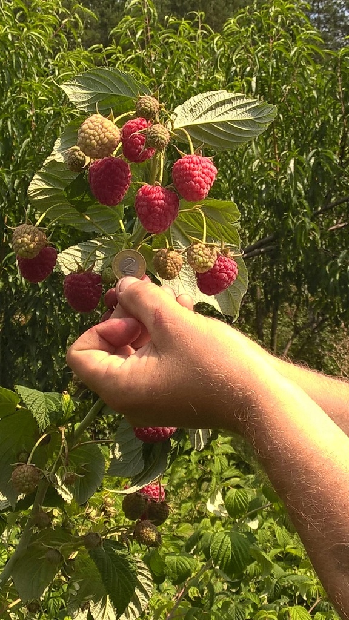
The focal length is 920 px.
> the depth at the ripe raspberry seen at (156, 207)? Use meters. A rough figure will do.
0.62 meters.
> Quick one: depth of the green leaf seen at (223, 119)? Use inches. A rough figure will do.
26 inches.
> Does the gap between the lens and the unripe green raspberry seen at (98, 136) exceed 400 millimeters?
Yep.
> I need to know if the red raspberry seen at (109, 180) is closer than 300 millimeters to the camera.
Nope.
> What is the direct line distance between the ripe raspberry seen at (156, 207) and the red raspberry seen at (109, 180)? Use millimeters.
38 millimeters.
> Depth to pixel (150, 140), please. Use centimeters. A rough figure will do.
60 centimeters.
